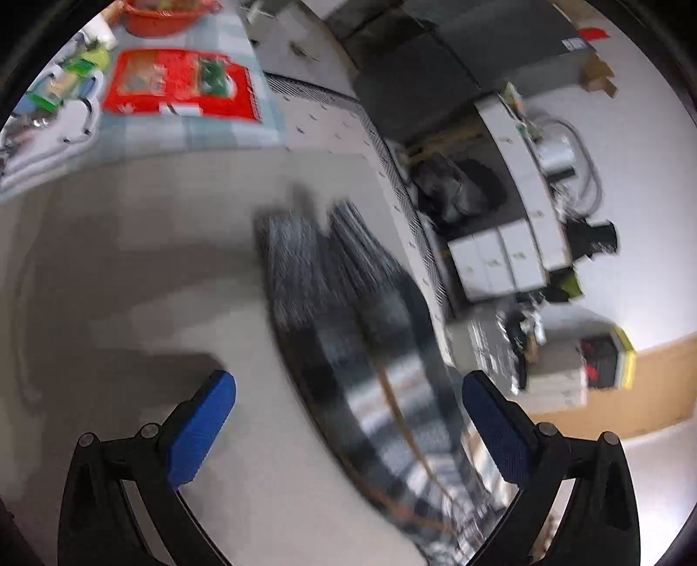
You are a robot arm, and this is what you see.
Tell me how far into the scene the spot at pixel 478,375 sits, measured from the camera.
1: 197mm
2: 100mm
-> 2
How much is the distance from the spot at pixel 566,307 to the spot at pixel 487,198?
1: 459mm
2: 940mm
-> 2
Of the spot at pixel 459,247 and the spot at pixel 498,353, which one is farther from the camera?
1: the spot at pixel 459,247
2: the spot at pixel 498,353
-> 1
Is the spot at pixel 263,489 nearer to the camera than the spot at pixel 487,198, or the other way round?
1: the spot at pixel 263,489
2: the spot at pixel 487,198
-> 1
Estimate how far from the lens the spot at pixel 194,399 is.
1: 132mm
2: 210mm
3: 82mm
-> 3
